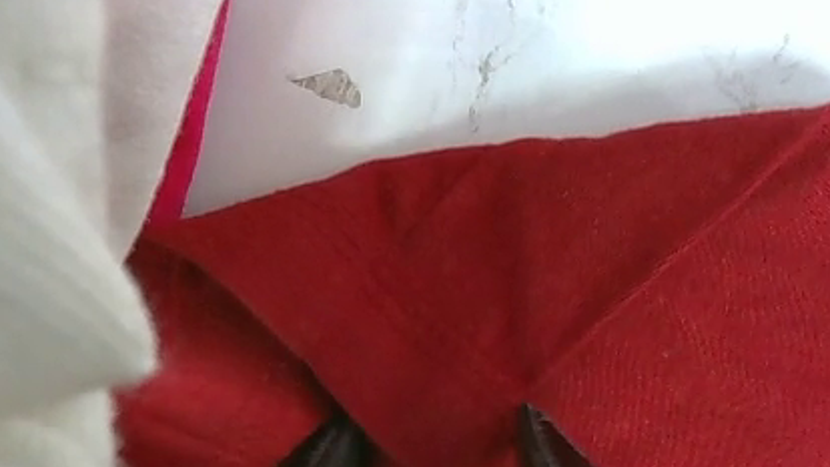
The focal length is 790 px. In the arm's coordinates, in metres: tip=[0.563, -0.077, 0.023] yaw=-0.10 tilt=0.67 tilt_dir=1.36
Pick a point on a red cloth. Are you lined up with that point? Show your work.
Red cloth: at (786, 319)
Spot straight below the gripper: (428, 418)
Error right in the image ≈ 0.071 m
Error up in the image ≈ 0.019 m
Image right, in the arm's axes = (cos(yaw), sin(yaw)) = (cos(-0.10), sin(-0.10)) = (0.995, -0.100)
Image up, in the arm's axes = (-sin(yaw), cos(yaw)) = (0.100, 0.995)
Move = error right × image right + error up × image up = 0.071 × (0.995, -0.100) + 0.019 × (0.100, 0.995) = (0.073, 0.012) m
Target = tip + move = (0.563, -0.077) + (0.073, 0.012) = (0.636, -0.065) m
Distance to move = √(0.073² + 0.012²) = 0.074 m
Lined up (within 0.02 m)? 0.074 ≥ 0.02, so no
